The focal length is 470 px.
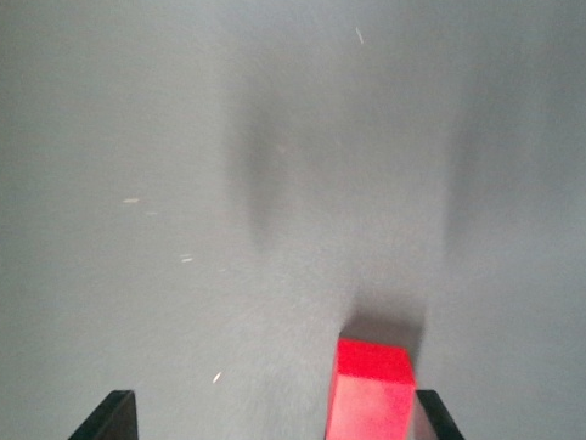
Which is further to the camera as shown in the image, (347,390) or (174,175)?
(174,175)

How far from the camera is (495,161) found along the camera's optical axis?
0.681 feet

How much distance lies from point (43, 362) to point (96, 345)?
3.5 cm

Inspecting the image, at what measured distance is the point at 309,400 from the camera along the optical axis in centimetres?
23.9

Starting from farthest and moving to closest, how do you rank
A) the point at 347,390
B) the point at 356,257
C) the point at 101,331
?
the point at 101,331 → the point at 356,257 → the point at 347,390

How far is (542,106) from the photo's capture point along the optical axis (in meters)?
0.201

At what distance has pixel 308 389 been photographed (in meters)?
0.238

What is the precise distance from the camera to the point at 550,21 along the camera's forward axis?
0.196 m

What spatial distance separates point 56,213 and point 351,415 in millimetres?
176

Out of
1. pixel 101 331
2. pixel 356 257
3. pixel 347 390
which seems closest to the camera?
pixel 347 390

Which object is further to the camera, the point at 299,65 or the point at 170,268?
the point at 170,268

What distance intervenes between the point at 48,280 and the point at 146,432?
3.88 inches

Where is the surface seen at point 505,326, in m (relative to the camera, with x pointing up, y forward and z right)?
(-0.050, 0.219, 0.100)

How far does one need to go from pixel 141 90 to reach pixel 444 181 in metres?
0.146

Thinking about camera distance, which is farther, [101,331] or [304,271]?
[101,331]

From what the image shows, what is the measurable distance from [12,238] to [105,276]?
0.053 meters

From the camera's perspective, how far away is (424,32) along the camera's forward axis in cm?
20.3

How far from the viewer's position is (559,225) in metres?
0.208

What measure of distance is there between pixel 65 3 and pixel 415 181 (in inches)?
7.13

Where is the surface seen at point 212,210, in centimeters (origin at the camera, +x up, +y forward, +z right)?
(0.4, 22.9, -3.9)

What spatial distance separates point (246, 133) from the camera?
22.0cm

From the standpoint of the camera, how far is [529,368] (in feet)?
0.724

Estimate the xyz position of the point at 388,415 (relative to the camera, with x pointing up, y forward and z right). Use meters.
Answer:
(-0.086, 0.203, 0.042)
